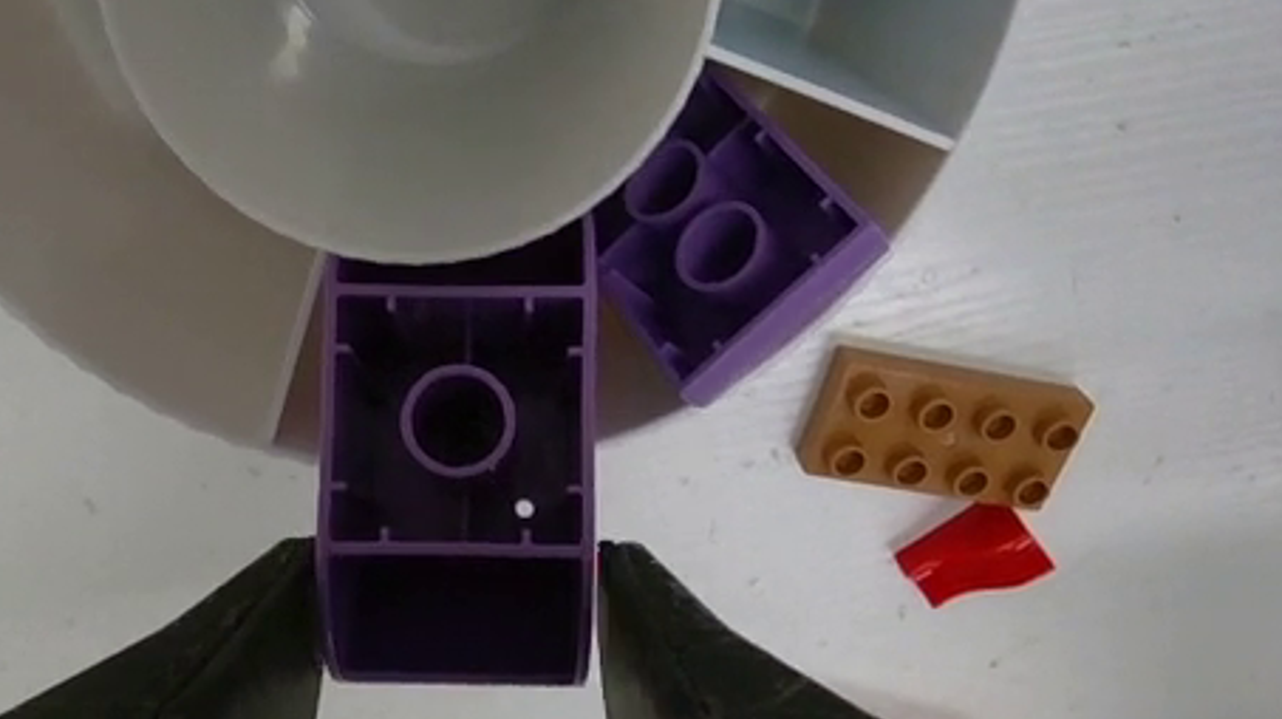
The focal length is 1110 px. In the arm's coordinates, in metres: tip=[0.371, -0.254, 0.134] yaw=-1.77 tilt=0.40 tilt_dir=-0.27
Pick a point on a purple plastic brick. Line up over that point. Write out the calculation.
Purple plastic brick: at (462, 363)
Going straight down, the gripper lands at: (454, 563)
Error right in the picture ~ 0.002 m
Error up in the picture ~ 0.029 m
Picture right, in the arm's axes = (cos(yaw), sin(yaw)) = (cos(-1.77), sin(-1.77)) = (-0.198, -0.980)
Picture up, in the arm's axes = (-sin(yaw), cos(yaw)) = (0.980, -0.198)
Move = error right * picture right + error up * picture up = 0.002 * (-0.198, -0.980) + 0.029 * (0.980, -0.198) = (0.028, -0.008) m
New position = tip + move = (0.371, -0.254) + (0.028, -0.008) = (0.399, -0.262) m
Distance to move = sqrt(0.028**2 + (-0.008)**2) = 0.029 m
Lined up before moving (within 0.02 m)? 0.029 >= 0.02, so no
